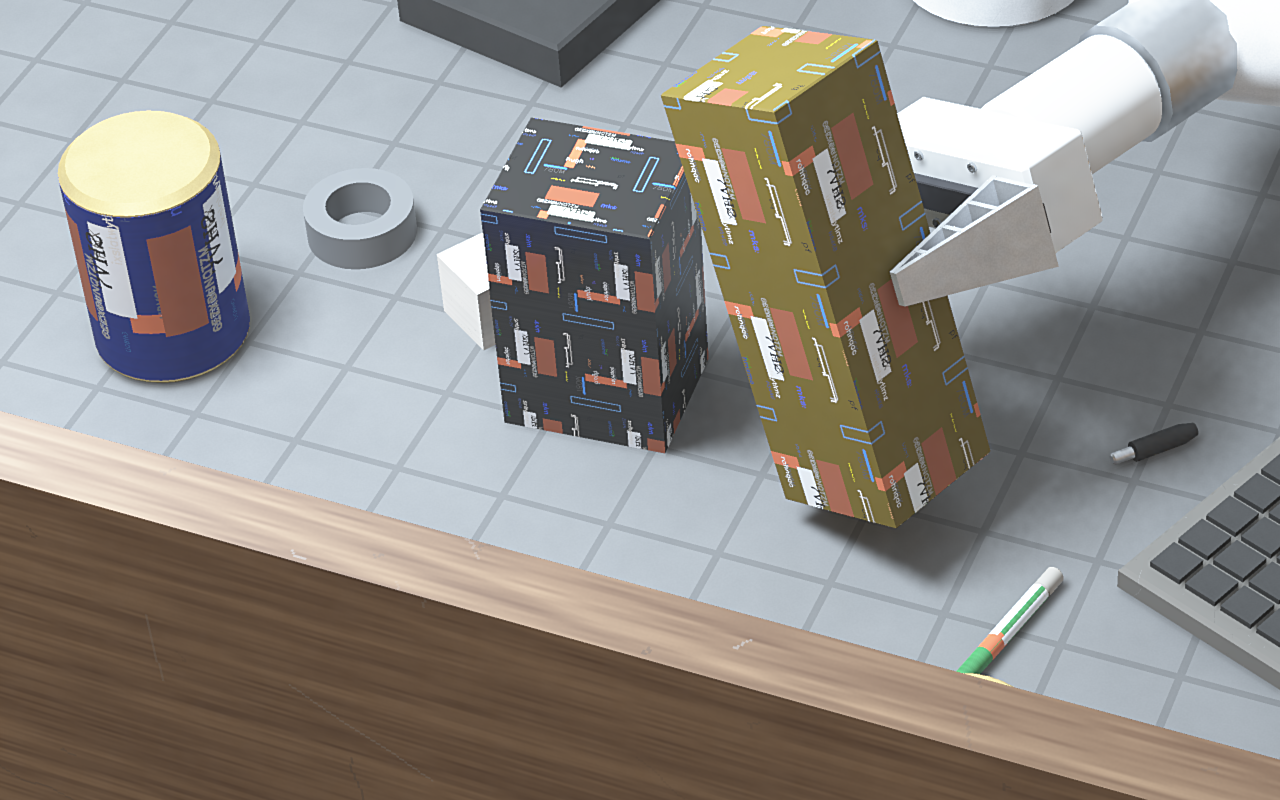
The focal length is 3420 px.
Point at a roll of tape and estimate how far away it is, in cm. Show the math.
Position in the image: (360, 238)
Edge pixels: (306, 227), (414, 210)
Span in pixels = sqrt((414 - 306)^2 + (227 - 210)^2) = 109 px
Physical span ≈ 5.3 cm
Distance from the camera = focal length * physical span / span in pixels = 3420 * 5.3 / 109 = 166.3 cm
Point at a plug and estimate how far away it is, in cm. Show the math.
Position in the image: (1156, 443)
Edge pixels: (1110, 460), (1197, 428)
Span in pixels = sqrt((1197 - 1110)^2 + (460 - 428)^2) = 93 px
Physical span ≈ 4.3 cm
Distance from the camera = focal length * physical span / span in pixels = 3420 * 4.3 / 93 = 158.1 cm
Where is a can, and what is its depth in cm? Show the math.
Position in the image: (155, 245)
Edge pixels: (128, 113), (182, 380)
Span in pixels = sqrt((182 - 128)^2 + (380 - 113)^2) = 272 px
Physical span ≈ 12.7 cm
Distance from the camera = focal length * physical span / span in pixels = 3420 * 12.7 / 272 = 159.7 cm
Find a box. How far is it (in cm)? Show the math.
Position in the image: (822, 269)
Edge pixels: (757, 30), (908, 518)
Span in pixels = sqrt((908 - 757)^2 + (518 - 30)^2) = 511 px
Physical span ≈ 21.7 cm
Distance from the camera = focal length * physical span / span in pixels = 3420 * 21.7 / 511 = 145.2 cm
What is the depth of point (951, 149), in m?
1.48
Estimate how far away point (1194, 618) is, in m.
1.44
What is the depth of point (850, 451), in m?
1.45
